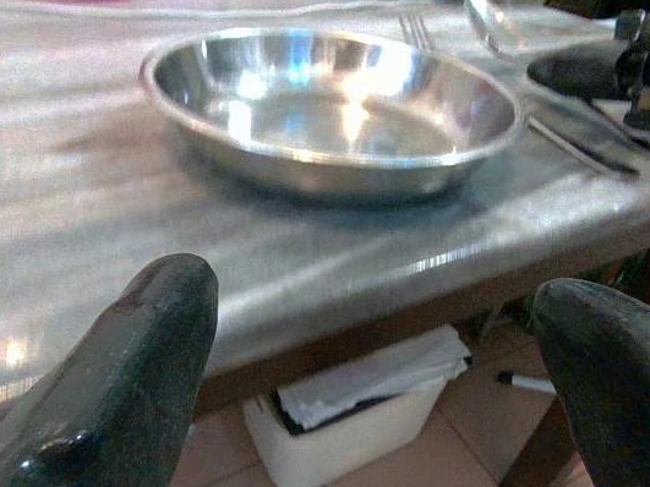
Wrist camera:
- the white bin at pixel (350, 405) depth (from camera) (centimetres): 66.8
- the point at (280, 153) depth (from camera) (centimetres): 16.1
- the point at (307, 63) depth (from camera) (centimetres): 25.6
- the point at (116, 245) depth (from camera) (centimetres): 15.1
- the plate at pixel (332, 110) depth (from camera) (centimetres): 24.0
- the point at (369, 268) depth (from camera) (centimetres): 15.6
